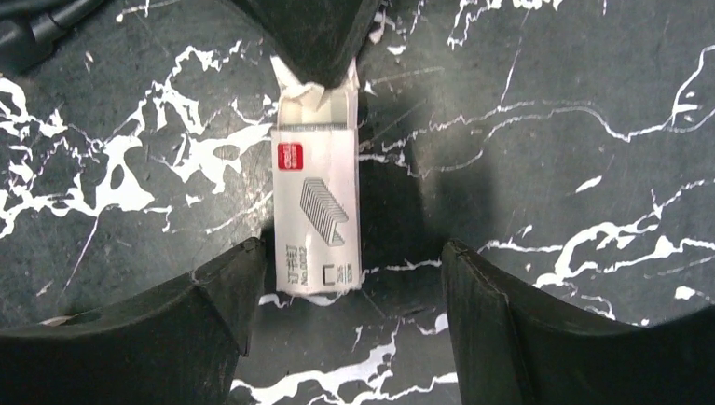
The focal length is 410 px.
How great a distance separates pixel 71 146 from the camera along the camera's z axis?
15.1 cm

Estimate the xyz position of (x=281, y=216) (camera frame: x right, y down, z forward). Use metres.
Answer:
(-0.025, 0.005, 0.133)

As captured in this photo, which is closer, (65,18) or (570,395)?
(570,395)

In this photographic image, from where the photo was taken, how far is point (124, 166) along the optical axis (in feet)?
0.498

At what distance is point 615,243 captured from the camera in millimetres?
149

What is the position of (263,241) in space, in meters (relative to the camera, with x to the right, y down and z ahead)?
(-0.035, 0.014, 0.152)

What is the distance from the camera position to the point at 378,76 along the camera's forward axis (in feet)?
0.465

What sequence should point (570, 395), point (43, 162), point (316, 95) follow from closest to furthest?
point (570, 395) < point (316, 95) < point (43, 162)

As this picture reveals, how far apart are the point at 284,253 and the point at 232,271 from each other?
23mm

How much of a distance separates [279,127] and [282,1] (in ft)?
0.130

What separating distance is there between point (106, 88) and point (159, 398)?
0.385 ft

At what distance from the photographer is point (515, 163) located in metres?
0.145

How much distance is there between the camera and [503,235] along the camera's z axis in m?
0.151

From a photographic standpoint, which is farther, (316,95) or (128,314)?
(316,95)

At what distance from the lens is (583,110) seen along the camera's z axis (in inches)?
5.54

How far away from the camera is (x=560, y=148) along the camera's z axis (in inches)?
5.66

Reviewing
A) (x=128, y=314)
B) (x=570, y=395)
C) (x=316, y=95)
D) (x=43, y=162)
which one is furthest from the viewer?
(x=43, y=162)

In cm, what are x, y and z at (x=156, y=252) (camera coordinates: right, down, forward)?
(-7.7, 1.9, 15.8)

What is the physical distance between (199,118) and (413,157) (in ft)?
0.257

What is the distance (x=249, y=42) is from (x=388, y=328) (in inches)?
4.65

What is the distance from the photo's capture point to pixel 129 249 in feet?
0.518

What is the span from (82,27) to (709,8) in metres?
0.218

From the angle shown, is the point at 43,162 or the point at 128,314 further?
the point at 43,162
